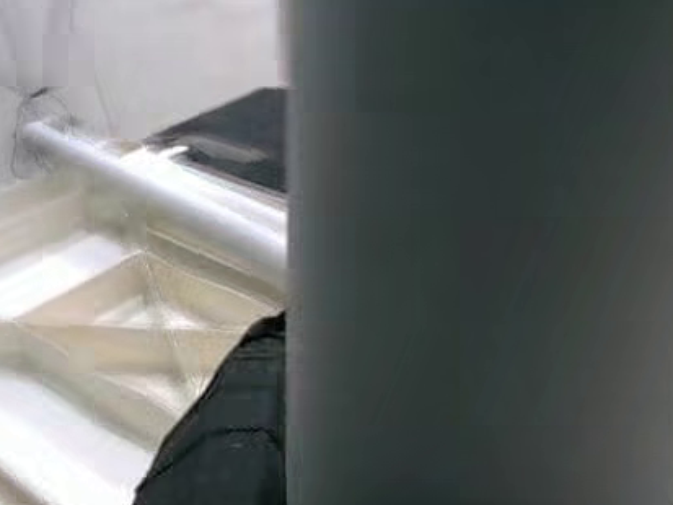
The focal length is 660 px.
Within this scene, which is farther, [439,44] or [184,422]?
[184,422]

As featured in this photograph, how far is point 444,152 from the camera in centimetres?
4.5

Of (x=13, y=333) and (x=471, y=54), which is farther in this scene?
(x=13, y=333)

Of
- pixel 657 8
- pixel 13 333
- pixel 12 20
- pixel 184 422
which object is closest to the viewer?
pixel 657 8

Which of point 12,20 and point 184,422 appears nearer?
point 184,422

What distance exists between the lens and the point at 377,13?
0.146ft

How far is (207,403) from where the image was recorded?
0.07m

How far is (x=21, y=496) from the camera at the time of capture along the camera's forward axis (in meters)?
0.28

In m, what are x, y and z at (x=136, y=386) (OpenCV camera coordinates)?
(-0.101, 0.068, 0.332)

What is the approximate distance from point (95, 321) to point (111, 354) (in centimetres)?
4.8

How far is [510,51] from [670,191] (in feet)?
0.05

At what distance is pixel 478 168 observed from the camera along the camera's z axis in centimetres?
4.5

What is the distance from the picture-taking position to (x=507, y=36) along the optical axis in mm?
41

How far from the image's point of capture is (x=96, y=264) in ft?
1.48

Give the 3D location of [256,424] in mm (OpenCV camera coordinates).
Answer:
(-8, 17, 64)

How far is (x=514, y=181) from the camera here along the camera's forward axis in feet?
0.14

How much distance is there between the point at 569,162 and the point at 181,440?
4.5cm

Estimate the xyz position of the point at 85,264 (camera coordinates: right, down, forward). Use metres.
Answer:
(-0.169, 0.009, 0.450)

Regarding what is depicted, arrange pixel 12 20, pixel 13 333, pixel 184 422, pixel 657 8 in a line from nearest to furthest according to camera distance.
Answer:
pixel 657 8, pixel 184 422, pixel 13 333, pixel 12 20

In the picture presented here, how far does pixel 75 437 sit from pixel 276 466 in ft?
0.94

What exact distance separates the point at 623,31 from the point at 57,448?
321mm

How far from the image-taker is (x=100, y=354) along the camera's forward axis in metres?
0.35

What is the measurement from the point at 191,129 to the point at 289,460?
691mm
